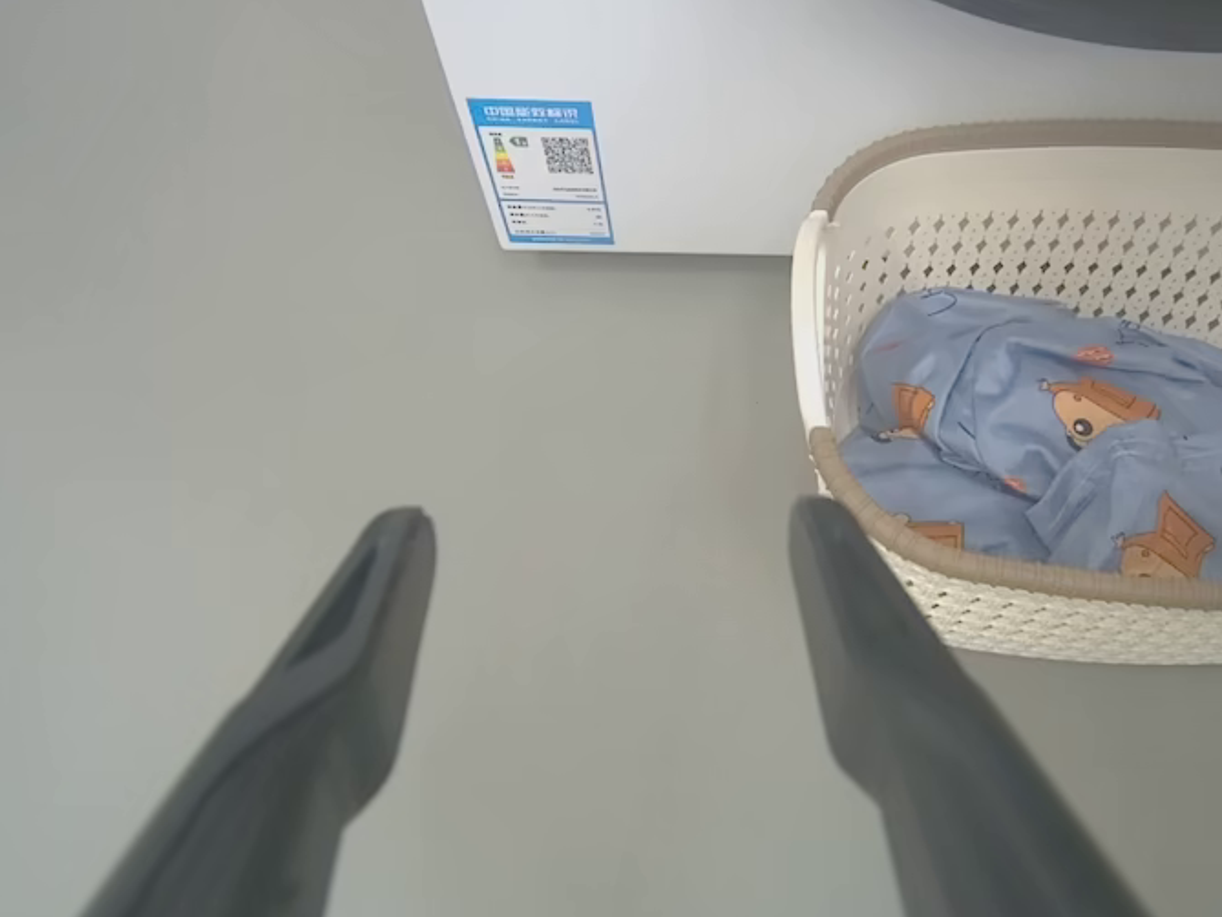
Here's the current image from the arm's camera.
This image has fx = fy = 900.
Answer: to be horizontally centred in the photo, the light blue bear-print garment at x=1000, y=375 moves left.
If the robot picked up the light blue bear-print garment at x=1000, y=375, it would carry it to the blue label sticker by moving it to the left in the frame.
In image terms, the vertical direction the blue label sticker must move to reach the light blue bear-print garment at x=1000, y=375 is down.
